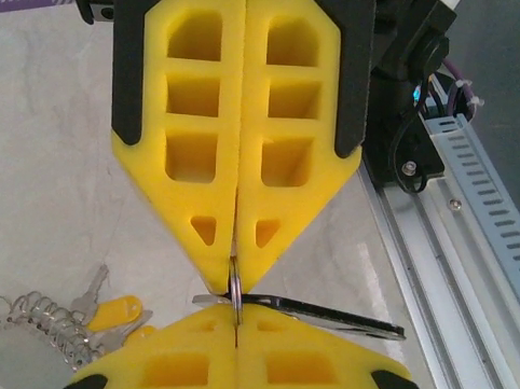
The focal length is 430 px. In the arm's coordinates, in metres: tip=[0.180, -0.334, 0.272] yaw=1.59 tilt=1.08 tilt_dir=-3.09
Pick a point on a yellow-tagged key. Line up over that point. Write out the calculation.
Yellow-tagged key: at (118, 311)
Going straight down, the gripper lands: below the picture
Offset right in the picture ≈ -0.112 m
Offset up in the picture ≈ 0.082 m
Picture right, in the arm's axes = (cos(yaw), sin(yaw)) = (cos(1.59), sin(1.59)) = (-0.019, 1.000)
Picture up, in the arm's axes = (-sin(yaw), cos(yaw)) = (-1.000, -0.019)
Move = offset right × picture right + offset up × picture up = -0.112 × (-0.019, 1.000) + 0.082 × (-1.000, -0.019) = (-0.080, -0.114) m
Target = tip + move = (0.180, -0.334) + (-0.080, -0.114) = (0.100, -0.448) m
Distance to move = √((-0.080)² + (-0.114)²) = 0.139 m
Already lined up (within 0.02 m)? 0.139 ≥ 0.02, so no
